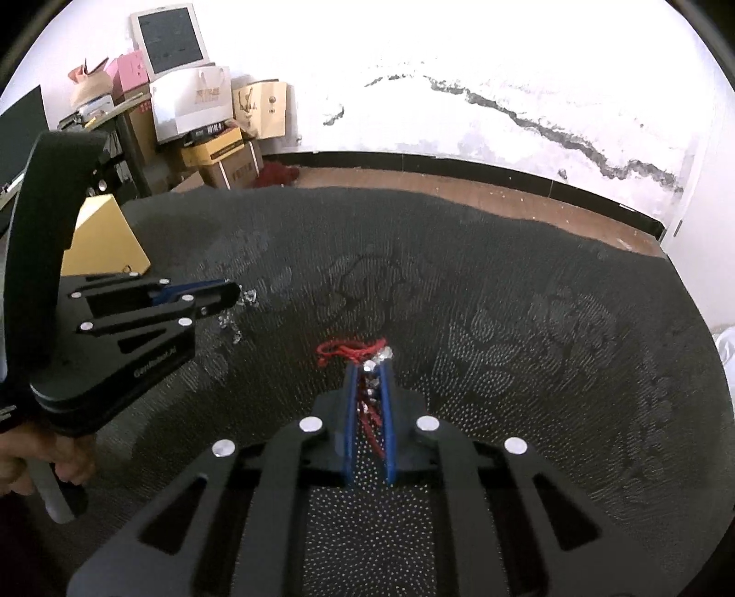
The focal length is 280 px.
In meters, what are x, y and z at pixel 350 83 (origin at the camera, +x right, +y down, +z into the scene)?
(-0.100, -1.092, 1.099)

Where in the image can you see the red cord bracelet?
(351, 351)

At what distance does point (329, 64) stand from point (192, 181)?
2.929ft

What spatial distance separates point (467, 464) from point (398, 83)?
1.46m

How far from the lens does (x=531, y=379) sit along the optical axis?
0.15m

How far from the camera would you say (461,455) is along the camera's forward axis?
0.209 ft

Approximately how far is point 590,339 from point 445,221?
17.7 centimetres

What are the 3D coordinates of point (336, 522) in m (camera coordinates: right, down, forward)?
(-0.017, 0.111, 0.107)

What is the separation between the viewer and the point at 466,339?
0.575 feet

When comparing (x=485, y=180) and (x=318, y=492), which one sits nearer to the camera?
(x=318, y=492)

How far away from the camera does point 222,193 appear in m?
0.38

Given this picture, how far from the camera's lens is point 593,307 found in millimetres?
181

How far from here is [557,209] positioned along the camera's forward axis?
1.10 m

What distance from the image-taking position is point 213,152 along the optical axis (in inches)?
40.33

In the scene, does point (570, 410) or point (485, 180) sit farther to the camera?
point (485, 180)

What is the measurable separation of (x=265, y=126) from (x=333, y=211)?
1.36 meters

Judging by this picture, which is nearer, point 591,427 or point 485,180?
point 591,427

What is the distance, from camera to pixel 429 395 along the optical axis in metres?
0.15
